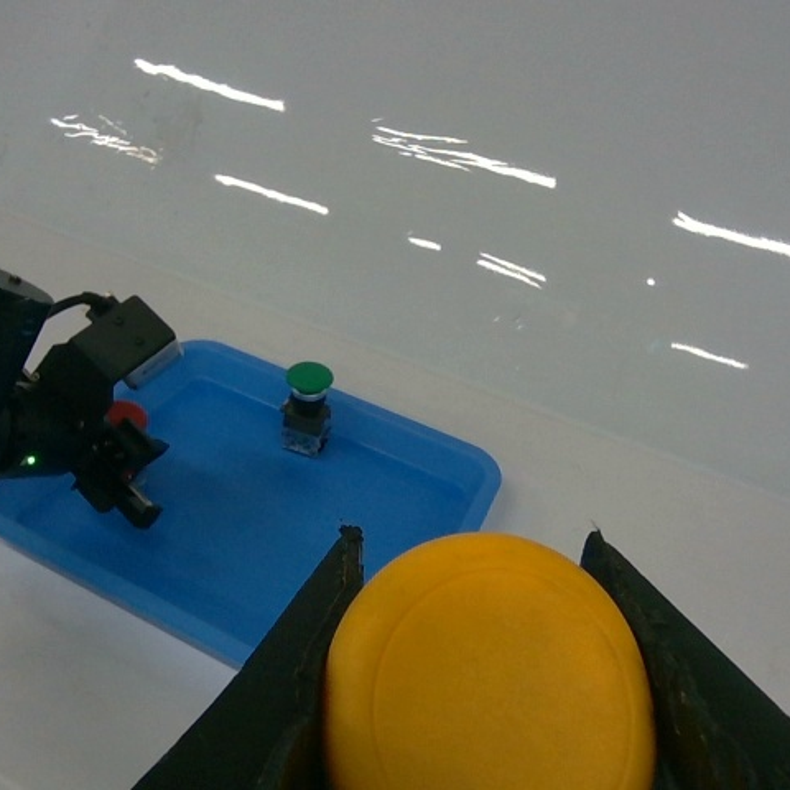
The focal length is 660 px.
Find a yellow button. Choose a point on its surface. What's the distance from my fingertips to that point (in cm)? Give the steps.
Where the fingertips would meet: pixel (468, 559), depth ~ 10.1 cm
Yellow button: pixel (486, 670), depth ~ 6.9 cm
Forward = object depth - fingertip depth = 6.9 - 10.1 = -3.2 cm
Right of the fingertips ~ -0.1 cm
Down from the fingertips ~ 0.5 cm
Straight-line distance = sqrt(forward**2 + right**2 + down**2) = sqrt((-3.2)**2 + (-0.1)**2 + 0.5**2) = 3.2 cm
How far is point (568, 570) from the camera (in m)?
0.08
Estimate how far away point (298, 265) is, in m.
0.74
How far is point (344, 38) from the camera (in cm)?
67.8
